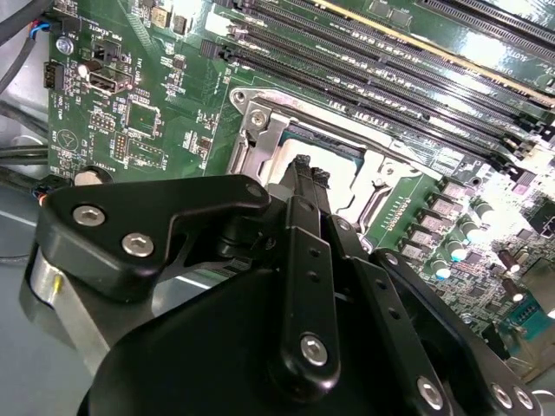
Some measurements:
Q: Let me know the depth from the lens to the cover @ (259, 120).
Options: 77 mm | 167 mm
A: 167 mm
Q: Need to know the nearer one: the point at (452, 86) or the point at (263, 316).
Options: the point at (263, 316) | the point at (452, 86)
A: the point at (263, 316)
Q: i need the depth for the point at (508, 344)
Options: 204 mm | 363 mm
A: 204 mm
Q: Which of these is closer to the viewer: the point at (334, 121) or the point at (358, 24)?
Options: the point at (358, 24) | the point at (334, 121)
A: the point at (358, 24)
